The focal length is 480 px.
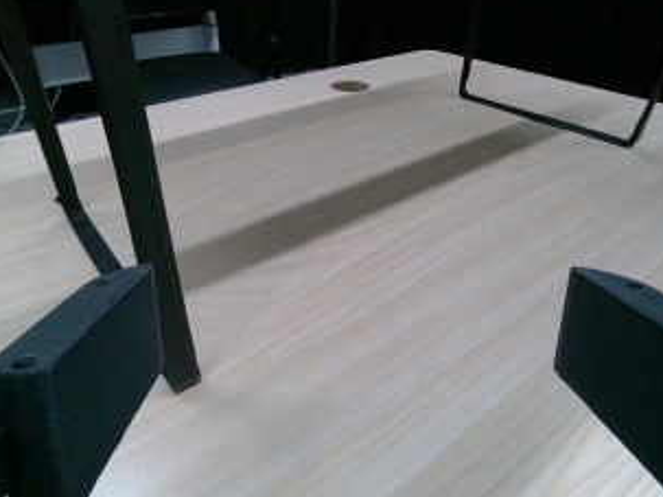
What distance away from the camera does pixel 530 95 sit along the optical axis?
2.623 feet

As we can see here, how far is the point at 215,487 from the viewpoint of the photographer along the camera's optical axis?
23.4 centimetres

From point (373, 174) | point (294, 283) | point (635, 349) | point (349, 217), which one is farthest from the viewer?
point (373, 174)

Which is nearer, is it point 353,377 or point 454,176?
point 353,377

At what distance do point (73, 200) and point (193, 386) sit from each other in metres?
0.263

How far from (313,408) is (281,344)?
0.055m

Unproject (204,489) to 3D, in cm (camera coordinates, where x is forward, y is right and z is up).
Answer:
(23.3, -6.3, -12.0)

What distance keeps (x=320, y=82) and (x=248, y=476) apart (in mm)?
742

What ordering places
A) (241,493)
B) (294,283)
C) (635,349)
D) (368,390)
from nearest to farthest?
(635,349), (241,493), (368,390), (294,283)

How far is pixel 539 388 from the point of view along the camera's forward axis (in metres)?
0.293

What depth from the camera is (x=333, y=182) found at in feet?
1.701

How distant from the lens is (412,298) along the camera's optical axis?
1.185ft

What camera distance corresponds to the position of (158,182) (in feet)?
0.685

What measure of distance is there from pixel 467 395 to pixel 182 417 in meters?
0.168

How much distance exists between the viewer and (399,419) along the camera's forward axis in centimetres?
27.1

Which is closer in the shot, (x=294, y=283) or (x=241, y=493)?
(x=241, y=493)

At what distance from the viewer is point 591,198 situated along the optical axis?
50.2 centimetres

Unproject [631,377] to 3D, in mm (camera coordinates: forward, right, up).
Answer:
(82, 51, -22)

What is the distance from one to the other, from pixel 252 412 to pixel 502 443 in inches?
5.49

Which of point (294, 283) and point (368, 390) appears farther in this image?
point (294, 283)

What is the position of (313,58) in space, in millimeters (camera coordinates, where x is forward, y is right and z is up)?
(2574, -97, 1030)

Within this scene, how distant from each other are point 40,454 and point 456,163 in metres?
0.555

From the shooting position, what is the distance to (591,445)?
261mm
